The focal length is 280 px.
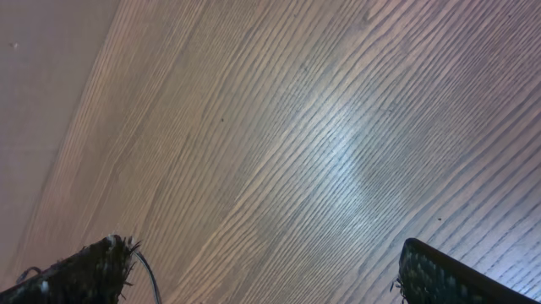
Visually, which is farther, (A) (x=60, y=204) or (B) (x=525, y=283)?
(A) (x=60, y=204)

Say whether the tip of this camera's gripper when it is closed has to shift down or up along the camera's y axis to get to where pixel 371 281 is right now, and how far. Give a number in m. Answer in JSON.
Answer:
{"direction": "down", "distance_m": 0.109}

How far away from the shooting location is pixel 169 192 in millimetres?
424

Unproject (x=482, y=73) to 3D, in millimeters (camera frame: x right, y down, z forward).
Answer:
(200, -72, 253)

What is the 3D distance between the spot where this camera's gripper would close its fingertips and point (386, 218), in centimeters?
23.7

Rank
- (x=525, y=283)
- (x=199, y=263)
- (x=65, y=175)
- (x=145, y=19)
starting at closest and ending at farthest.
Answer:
1. (x=525, y=283)
2. (x=199, y=263)
3. (x=145, y=19)
4. (x=65, y=175)

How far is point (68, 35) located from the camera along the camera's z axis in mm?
446

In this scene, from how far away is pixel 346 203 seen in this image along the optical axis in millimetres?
310

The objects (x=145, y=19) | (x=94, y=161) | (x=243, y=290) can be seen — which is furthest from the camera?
(x=94, y=161)

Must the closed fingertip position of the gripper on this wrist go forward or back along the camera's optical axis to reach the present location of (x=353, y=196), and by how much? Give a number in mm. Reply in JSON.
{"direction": "forward", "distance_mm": 211}

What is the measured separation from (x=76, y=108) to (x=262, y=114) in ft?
1.315

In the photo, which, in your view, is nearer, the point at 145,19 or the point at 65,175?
the point at 145,19

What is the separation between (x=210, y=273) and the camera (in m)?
0.393

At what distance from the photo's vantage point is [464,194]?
10.29 inches

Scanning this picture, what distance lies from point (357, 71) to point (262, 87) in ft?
0.383

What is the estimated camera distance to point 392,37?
11.24 inches

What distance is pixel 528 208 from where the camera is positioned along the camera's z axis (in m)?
0.242

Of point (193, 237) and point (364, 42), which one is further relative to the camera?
point (193, 237)

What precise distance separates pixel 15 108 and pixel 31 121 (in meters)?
0.035

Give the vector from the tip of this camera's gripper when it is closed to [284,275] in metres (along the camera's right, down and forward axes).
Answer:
(0.021, 0.122, 0.249)

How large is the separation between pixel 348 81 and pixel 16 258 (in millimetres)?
819

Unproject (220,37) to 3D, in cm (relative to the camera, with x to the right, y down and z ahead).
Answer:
(-6.6, -15.7, 37.8)

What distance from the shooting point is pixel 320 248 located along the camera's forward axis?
323 millimetres

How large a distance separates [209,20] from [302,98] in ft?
0.598

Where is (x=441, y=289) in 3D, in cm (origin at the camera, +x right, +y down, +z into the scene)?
(4.8, 3.8, 7.5)

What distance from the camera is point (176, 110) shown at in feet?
1.360

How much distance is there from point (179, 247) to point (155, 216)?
6.5 cm
